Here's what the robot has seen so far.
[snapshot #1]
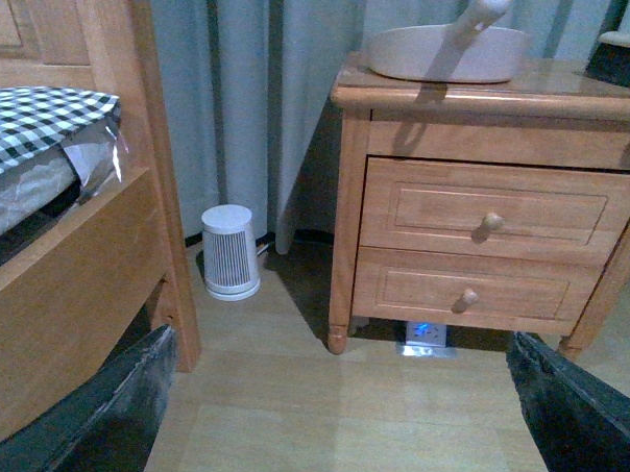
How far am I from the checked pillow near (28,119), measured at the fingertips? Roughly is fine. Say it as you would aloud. Forty-two centimetres.
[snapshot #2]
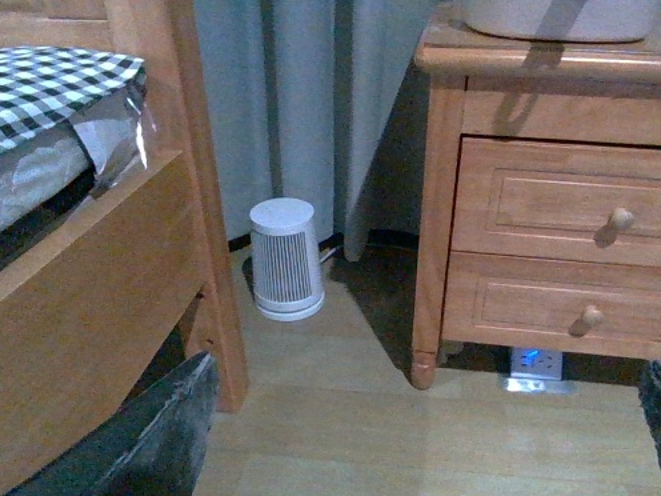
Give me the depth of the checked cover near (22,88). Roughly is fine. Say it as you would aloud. Thirty-eight centimetres.
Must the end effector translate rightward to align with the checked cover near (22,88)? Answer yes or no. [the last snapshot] No.
